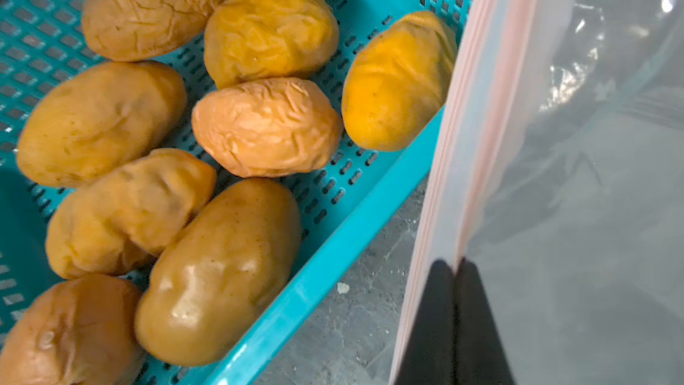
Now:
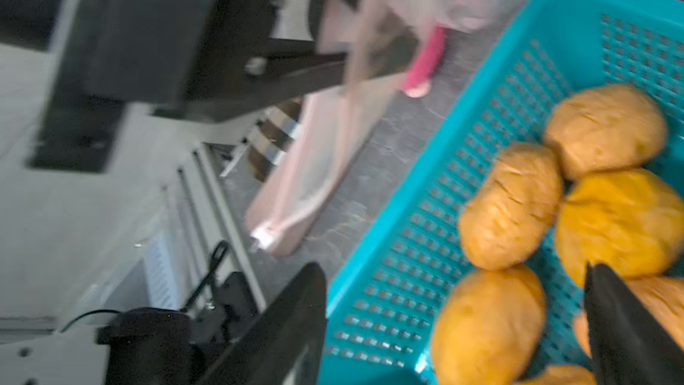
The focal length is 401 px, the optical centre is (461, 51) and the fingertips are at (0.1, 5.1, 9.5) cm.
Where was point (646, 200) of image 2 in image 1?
[290, 6]
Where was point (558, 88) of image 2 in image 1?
out of view
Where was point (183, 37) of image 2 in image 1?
out of view
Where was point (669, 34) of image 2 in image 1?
out of view
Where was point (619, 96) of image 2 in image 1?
out of view
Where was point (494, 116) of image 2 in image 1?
out of view
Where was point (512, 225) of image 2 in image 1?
[136, 7]
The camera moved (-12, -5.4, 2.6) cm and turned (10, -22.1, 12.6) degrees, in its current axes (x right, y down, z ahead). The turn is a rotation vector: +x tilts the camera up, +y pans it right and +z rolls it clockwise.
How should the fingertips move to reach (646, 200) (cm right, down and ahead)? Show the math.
Match in image 1: (290, 6)
Lens distortion: small
Corrected for the turn = (290, 6) rotated by (-10, 22.1, -12.6) degrees = (455, 96)
Disparity in x = 455 - 646 = -191 px
Pixels from centre = 455 - 461 = -6 px
Depth = (focal length × move right - pixels from centre × move ahead) / disparity = (401 × (-12) - (-6) × 2.6) / (-191) = (-4812 - (-15.6)) / (-191) = -4796.4 / (-191) = 25.1 cm
Right of the camera ≈ 11.6 cm
Down from the camera ≈ 8.7 cm
From the fingertips = (right, down, depth) - fingertips = (11.6, 8.7, 25.1) - (0.1, 5.1, 9.5) = (11.5, 3.6, 15.6) cm
Would the fingertips close on that exact spot? no
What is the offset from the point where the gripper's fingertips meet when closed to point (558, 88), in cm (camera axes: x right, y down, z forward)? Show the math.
Match in image 1: out of view, so can't triangulate
Depth by eye ≈ 34.1 cm
Right of the camera ≈ 8.2 cm
Down from the camera ≈ 3.0 cm
From the fingertips = (right, down, depth) - fingertips = (8.2, 3.0, 34.1) - (0.1, 5.1, 9.5) = (8.1, -2.1, 24.6) cm
Would the fingertips close on that exact spot? no
